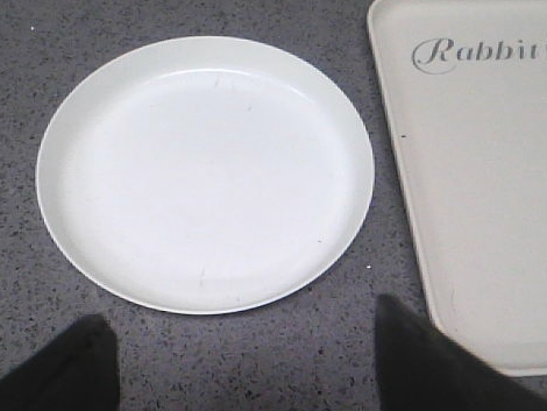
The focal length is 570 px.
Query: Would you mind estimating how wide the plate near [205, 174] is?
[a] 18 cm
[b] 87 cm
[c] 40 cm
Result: a
